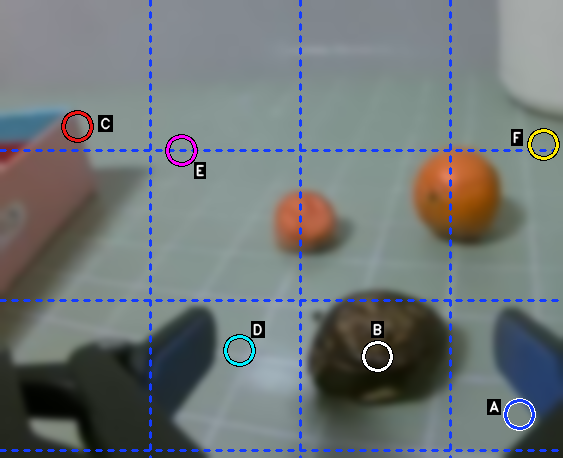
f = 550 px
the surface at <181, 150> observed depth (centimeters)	41
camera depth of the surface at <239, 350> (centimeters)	22
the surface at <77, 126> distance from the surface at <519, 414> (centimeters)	30
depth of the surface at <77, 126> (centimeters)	34
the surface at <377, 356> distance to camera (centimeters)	18
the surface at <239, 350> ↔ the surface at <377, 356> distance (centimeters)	7
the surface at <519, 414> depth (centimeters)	17
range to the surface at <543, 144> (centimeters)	33
